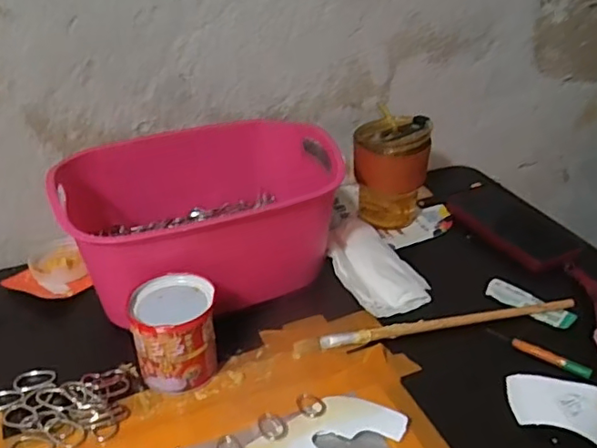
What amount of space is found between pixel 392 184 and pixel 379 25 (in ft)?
0.596

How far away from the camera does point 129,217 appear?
0.635 m

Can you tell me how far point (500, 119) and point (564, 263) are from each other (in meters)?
0.253

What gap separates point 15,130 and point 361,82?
38.0 centimetres

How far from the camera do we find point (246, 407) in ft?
1.517

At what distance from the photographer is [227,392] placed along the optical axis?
47.8 cm

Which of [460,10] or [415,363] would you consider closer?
[415,363]

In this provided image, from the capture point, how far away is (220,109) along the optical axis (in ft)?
2.108

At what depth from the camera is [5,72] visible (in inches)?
21.61

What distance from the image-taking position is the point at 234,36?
0.609 m

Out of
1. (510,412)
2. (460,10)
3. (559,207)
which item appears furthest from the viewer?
(559,207)

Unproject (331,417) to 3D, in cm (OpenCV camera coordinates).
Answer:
(2.6, 15.1, 44.9)

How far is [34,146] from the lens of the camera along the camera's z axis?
59.1 cm

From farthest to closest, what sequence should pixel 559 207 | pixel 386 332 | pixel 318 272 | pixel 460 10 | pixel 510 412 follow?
pixel 559 207 → pixel 460 10 → pixel 318 272 → pixel 386 332 → pixel 510 412

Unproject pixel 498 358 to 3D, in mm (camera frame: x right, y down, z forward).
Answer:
(172, 116, 497)

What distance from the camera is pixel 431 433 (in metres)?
0.446

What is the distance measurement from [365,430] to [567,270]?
11.74 inches

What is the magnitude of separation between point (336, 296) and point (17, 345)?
0.986 feet

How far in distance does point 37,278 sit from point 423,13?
516 mm

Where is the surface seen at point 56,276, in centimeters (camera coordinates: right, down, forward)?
(-25.1, 5.4, 59.9)

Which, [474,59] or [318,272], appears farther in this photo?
[474,59]

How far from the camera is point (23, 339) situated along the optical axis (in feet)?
1.752

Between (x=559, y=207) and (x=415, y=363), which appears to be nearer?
(x=415, y=363)
